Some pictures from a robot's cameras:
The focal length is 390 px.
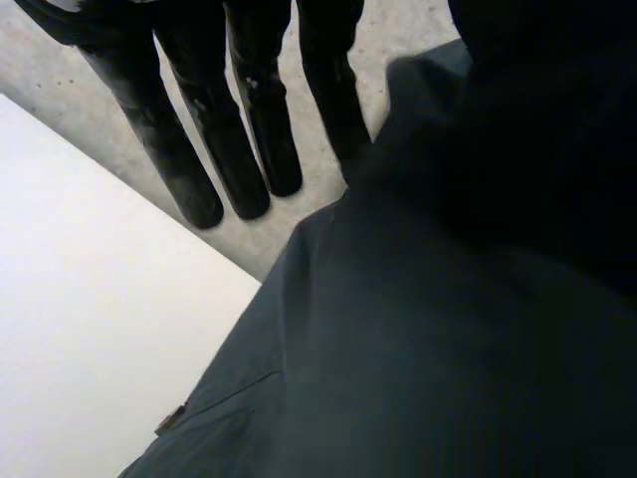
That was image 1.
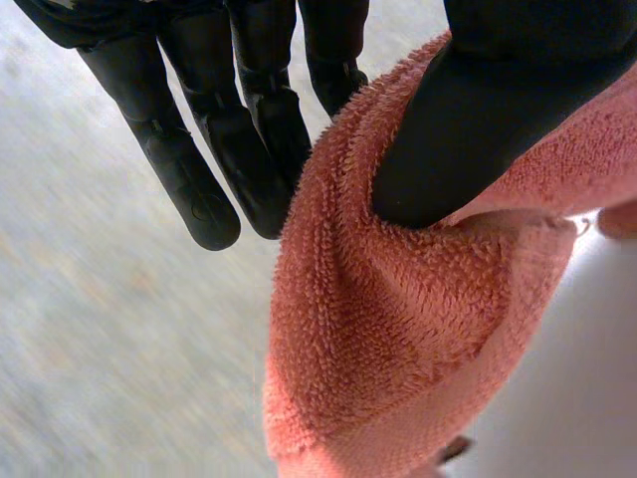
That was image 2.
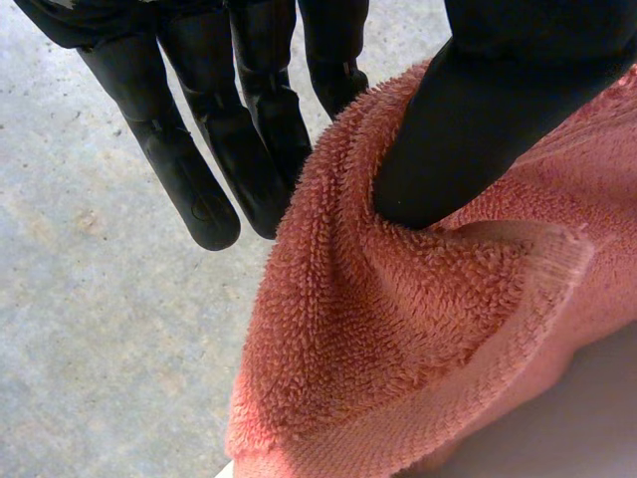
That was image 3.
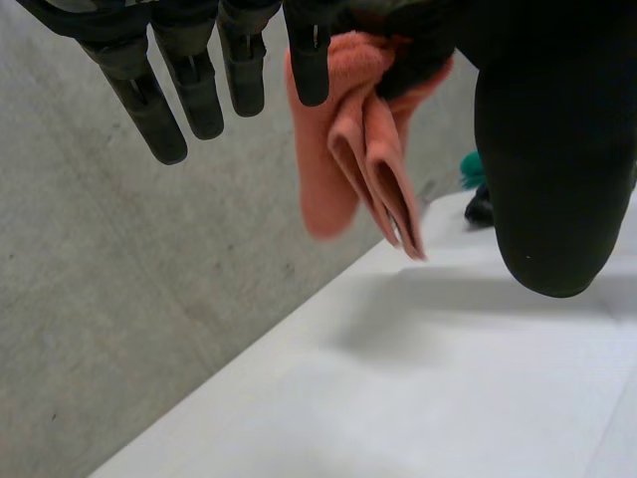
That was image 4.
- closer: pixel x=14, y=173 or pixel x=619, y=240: pixel x=619, y=240
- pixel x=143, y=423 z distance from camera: 59.8 cm
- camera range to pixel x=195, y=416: 55.2 cm
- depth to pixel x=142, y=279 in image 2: 55.5 cm
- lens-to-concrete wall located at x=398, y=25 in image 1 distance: 47.1 cm
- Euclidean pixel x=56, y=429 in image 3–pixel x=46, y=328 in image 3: 14.0 cm
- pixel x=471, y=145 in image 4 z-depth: 108.9 cm
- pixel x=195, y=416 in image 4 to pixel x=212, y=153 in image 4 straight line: 42.6 cm
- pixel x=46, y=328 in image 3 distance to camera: 53.9 cm
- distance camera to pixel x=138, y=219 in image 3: 58.1 cm
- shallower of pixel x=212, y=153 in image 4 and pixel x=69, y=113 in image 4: pixel x=69, y=113 in image 4
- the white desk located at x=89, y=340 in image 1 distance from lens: 45.5 cm
